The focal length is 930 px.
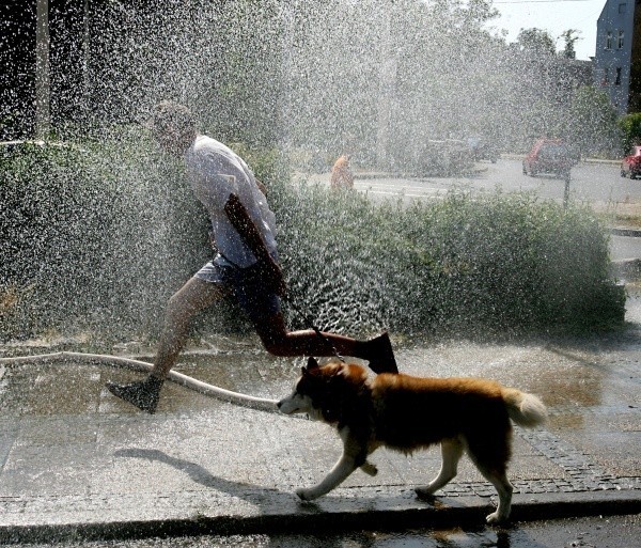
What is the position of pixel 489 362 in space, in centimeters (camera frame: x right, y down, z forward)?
(140, 73, 773)

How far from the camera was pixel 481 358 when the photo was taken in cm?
787

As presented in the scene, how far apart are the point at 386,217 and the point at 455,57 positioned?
15.9 meters

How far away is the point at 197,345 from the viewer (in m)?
7.91

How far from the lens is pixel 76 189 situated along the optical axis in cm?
844

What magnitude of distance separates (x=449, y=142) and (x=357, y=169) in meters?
5.69

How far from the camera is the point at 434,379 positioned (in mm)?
4699

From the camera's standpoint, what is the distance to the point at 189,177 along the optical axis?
218 inches

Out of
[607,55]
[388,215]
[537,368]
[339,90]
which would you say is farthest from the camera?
[607,55]

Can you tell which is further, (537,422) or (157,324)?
(157,324)

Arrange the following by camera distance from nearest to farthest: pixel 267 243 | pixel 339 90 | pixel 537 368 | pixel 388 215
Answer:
pixel 267 243 → pixel 537 368 → pixel 388 215 → pixel 339 90

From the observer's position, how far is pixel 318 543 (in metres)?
4.52

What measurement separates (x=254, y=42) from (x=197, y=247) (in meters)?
5.64

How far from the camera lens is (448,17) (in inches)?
826

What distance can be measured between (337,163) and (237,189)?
8549mm

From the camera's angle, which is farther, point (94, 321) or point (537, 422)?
point (94, 321)

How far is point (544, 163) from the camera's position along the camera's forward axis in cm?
3522

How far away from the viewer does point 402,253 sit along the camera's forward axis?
29.4 ft

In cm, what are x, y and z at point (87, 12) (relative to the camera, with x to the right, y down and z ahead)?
(-448, -503, 1795)

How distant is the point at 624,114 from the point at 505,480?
66289mm

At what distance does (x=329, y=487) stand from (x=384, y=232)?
15.7 ft

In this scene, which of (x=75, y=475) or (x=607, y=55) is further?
(x=607, y=55)

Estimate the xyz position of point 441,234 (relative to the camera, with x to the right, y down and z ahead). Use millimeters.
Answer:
(1194, -389, 9203)
